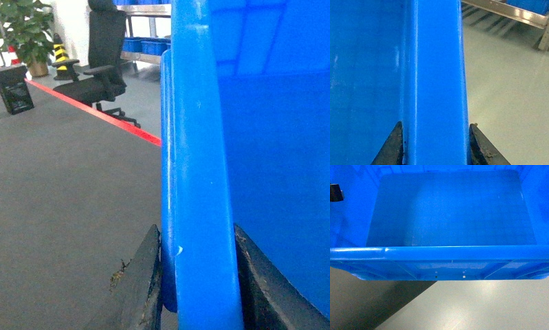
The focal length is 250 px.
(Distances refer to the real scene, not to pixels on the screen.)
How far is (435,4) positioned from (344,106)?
158 millimetres

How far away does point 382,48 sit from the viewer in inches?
9.84

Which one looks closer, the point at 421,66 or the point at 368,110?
the point at 421,66

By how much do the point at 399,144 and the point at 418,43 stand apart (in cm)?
3.2

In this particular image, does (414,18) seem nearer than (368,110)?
Yes

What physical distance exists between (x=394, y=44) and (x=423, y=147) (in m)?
0.195

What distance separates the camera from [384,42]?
25.2 cm

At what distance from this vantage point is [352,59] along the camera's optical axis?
0.236 meters

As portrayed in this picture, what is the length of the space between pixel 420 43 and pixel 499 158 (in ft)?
0.140

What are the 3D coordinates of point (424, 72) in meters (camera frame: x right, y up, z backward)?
(-0.005, 0.003, -0.079)

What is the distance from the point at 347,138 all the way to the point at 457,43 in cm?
15.9

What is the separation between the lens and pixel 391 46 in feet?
0.831

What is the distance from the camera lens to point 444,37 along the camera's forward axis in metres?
0.084

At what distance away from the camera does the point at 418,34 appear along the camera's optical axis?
8.4cm

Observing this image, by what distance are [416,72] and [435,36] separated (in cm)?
1.4

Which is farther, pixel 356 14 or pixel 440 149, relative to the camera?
pixel 356 14

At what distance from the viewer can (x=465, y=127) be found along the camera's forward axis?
0.079 m

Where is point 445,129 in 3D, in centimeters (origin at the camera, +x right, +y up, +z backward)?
(0.1, -1.4, -7.6)

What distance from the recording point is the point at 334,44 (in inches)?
9.15

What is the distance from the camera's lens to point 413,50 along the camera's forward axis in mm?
85

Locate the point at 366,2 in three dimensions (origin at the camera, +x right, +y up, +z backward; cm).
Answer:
(-7.7, 8.5, -25.7)
